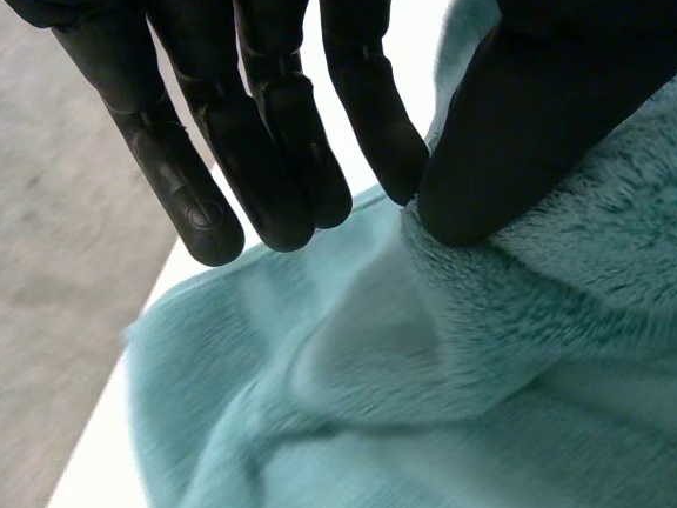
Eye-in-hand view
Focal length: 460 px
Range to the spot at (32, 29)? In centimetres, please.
Depth: 54.1 centimetres.
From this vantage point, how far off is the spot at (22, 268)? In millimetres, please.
The camera is 481 millimetres from the spot at (22, 268).
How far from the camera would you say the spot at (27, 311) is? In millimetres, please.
474 millimetres from the camera.
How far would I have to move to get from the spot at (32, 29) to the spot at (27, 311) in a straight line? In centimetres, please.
They're about 33.4 centimetres apart.
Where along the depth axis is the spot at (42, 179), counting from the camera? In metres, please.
Approximately 0.512 metres.
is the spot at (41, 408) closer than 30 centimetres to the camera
no
